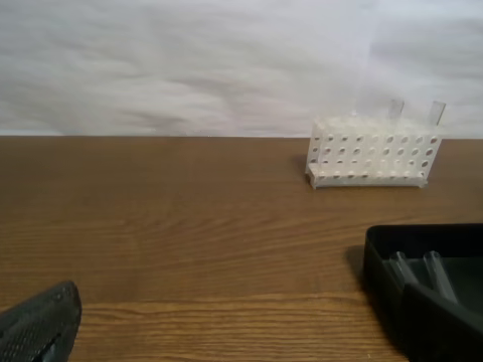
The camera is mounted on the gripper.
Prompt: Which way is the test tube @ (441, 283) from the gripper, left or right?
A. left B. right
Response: B.

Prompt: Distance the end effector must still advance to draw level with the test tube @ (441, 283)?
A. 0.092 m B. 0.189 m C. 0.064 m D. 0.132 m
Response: B.

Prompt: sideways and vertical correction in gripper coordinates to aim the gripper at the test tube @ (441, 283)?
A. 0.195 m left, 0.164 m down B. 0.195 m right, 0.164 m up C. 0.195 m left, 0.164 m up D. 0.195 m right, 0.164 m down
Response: D.

